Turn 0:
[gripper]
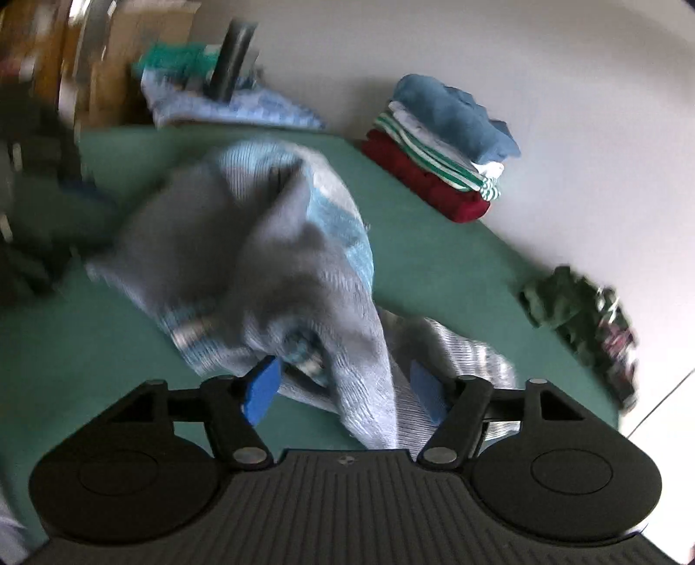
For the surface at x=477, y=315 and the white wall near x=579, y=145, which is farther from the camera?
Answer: the white wall near x=579, y=145
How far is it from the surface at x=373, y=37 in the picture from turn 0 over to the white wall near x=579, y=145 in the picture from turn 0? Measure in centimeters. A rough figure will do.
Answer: 59 centimetres
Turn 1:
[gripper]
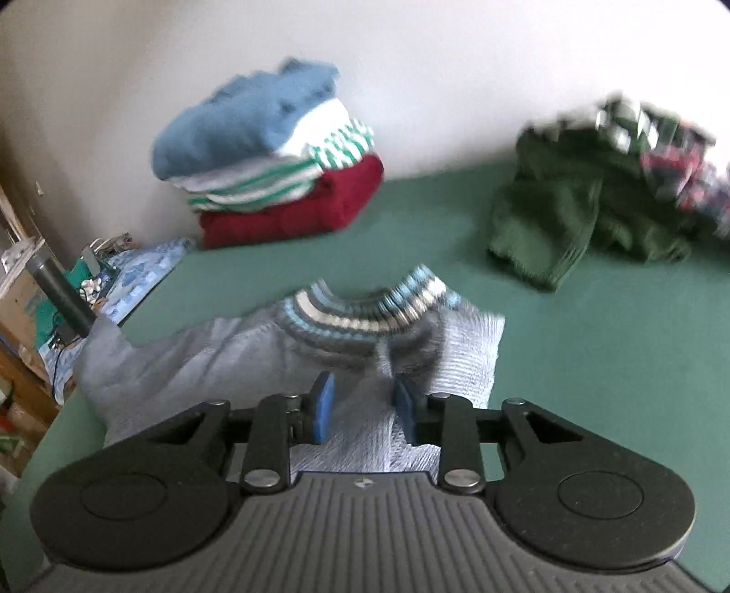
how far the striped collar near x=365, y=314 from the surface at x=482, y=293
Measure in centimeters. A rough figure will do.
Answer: 9 centimetres
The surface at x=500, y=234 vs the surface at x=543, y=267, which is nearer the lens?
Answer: the surface at x=543, y=267
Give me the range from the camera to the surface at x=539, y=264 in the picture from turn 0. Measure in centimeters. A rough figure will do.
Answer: 60 centimetres
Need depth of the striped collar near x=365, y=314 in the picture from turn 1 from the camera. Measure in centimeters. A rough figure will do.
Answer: 24 centimetres
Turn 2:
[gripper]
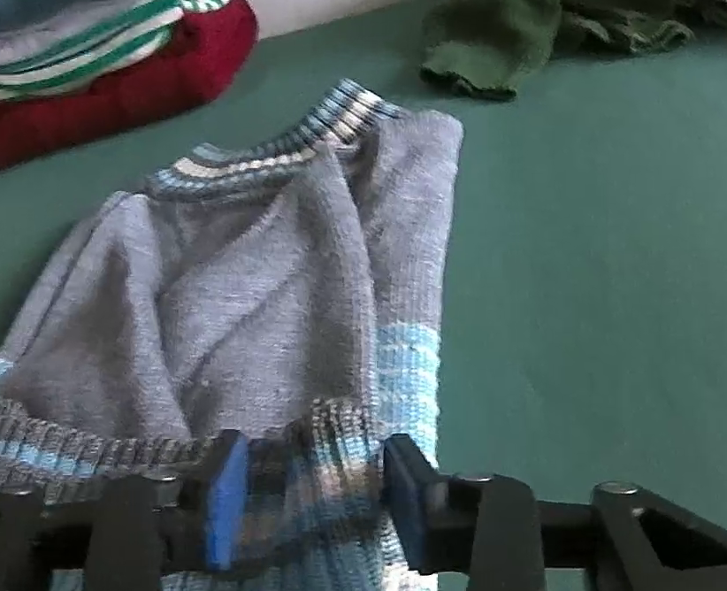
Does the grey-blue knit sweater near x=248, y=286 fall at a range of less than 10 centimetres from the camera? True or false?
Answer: false
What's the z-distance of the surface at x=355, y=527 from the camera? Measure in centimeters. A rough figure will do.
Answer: 12 centimetres
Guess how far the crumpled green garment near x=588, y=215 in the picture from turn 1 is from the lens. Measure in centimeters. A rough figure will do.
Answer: 23 centimetres
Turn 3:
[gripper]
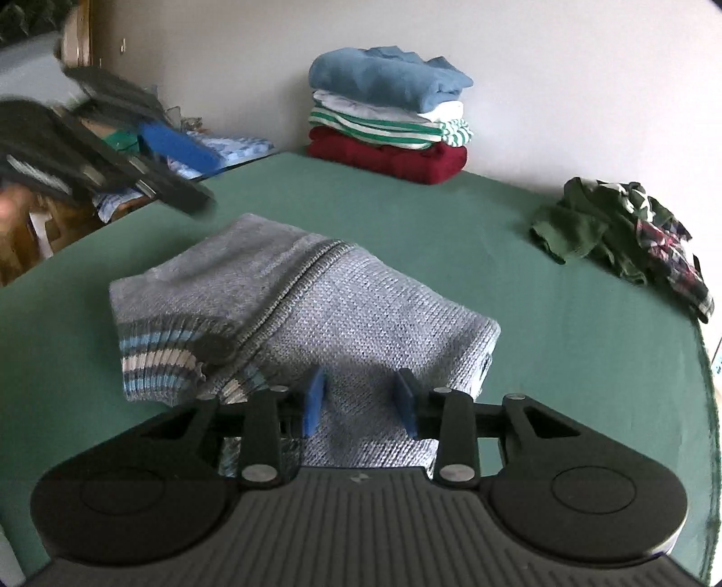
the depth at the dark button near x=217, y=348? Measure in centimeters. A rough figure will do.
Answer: 16 centimetres
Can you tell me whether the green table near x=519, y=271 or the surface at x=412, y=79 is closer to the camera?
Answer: the green table near x=519, y=271
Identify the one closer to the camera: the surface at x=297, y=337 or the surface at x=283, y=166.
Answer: the surface at x=297, y=337
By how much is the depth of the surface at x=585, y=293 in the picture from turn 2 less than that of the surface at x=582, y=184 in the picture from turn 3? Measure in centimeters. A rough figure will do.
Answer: 17 centimetres
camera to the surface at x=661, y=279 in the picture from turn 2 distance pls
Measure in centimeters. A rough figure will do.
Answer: 23 centimetres
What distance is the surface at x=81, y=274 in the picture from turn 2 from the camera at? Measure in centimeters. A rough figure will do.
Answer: 31 centimetres
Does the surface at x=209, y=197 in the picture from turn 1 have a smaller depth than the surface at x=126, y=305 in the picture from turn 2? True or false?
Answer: false
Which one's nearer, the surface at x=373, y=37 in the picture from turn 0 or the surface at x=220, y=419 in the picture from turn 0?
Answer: the surface at x=220, y=419 in the picture from turn 0
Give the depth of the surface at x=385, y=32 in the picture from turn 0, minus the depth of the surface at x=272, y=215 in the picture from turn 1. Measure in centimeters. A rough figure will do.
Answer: 25 centimetres
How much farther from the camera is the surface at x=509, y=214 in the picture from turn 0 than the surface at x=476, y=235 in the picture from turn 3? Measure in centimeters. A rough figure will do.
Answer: 24 centimetres
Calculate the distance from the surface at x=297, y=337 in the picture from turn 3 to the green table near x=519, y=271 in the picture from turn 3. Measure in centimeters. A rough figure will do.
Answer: 26 centimetres
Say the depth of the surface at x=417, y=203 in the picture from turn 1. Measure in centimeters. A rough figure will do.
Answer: 38 centimetres
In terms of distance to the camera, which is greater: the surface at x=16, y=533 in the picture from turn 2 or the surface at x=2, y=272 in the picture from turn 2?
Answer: the surface at x=2, y=272 in the picture from turn 2
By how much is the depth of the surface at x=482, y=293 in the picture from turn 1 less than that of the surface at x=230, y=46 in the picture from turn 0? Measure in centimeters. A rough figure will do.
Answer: 28 centimetres
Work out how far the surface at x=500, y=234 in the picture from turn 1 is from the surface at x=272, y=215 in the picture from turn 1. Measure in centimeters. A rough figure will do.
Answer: 27 centimetres
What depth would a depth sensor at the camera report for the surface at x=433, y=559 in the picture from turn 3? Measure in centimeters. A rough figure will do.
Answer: 3 centimetres
